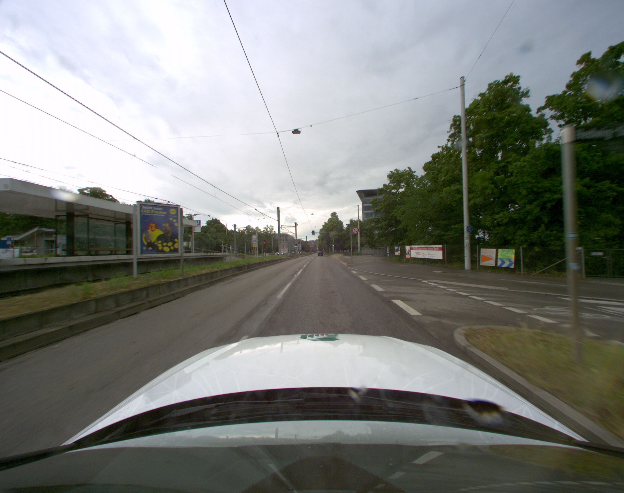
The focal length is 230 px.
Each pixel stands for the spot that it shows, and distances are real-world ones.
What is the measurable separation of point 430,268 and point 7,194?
20.0 meters

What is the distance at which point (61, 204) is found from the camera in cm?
1014

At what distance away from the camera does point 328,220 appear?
2867 inches

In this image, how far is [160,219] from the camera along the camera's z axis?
8.45 m

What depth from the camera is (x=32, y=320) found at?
13.1 ft

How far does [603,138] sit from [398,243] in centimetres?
2235

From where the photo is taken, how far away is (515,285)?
944 centimetres

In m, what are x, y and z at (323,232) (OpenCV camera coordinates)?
(1.82, -3.29, 60.00)

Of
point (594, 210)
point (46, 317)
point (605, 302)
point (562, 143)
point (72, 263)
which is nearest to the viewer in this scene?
point (562, 143)

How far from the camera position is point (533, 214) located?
12.1 meters

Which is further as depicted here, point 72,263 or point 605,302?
point 72,263

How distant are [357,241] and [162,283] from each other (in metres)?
47.8

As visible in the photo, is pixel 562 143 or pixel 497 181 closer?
pixel 562 143

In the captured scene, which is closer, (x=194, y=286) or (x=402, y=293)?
(x=402, y=293)

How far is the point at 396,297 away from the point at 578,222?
13.0 m

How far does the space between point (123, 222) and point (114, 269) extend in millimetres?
4849

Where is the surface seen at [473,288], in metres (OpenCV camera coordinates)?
(6.04, 1.63, 8.94)

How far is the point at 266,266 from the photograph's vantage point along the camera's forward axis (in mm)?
19869

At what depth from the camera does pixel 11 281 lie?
797 cm

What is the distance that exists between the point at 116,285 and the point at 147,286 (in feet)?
2.50

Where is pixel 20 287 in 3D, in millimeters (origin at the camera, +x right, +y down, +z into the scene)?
(-10394, 1468, 8195)

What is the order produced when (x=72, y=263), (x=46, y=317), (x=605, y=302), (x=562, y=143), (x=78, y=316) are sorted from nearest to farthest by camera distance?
(x=562, y=143), (x=46, y=317), (x=78, y=316), (x=605, y=302), (x=72, y=263)

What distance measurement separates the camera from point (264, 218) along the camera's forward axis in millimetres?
33077
